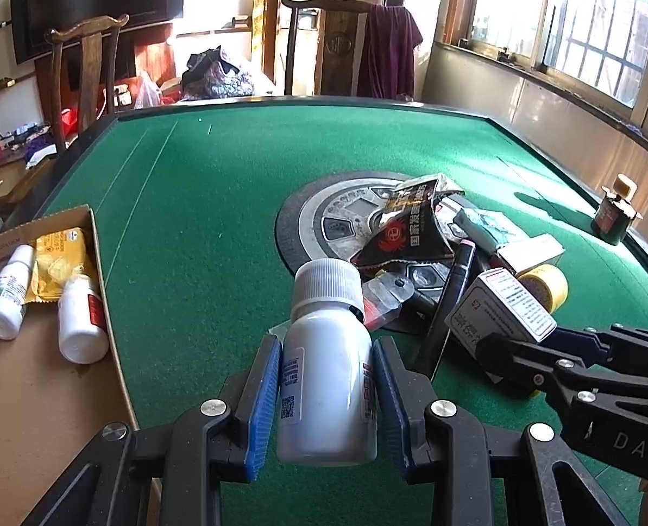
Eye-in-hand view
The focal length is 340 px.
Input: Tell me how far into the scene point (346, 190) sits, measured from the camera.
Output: 356 mm.
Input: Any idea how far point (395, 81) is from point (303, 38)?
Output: 1016 mm.
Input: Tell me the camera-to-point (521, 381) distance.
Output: 120 mm.
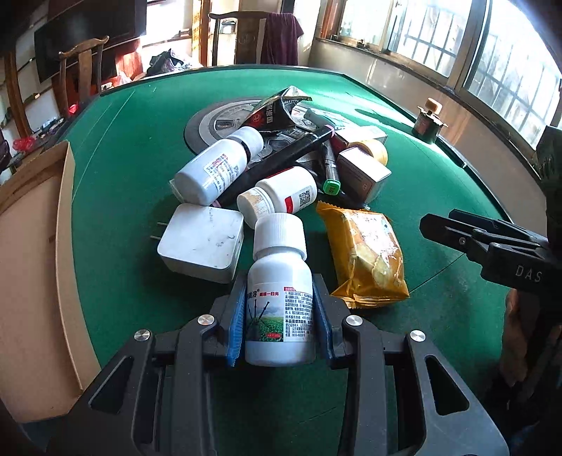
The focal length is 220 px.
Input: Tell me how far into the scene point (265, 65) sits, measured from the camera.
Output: 532 mm.
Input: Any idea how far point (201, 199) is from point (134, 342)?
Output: 107 mm.
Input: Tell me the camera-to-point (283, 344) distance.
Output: 84 mm.
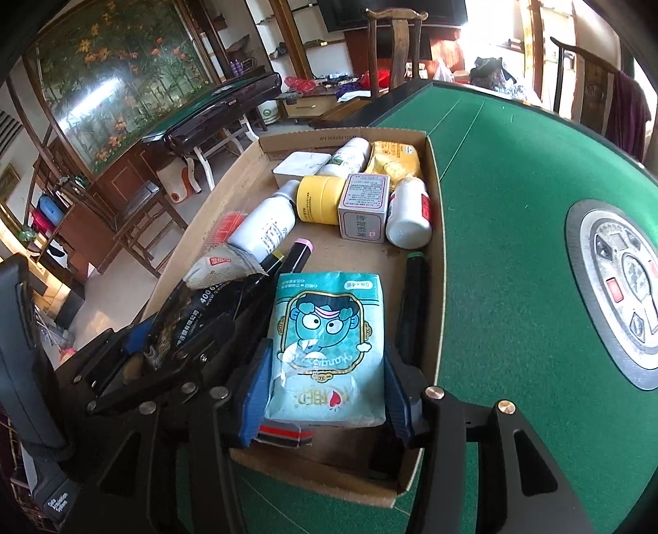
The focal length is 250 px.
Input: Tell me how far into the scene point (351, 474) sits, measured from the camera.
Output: 110 mm.
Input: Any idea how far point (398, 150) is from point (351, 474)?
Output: 266 mm.
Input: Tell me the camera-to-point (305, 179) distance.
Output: 191 mm.
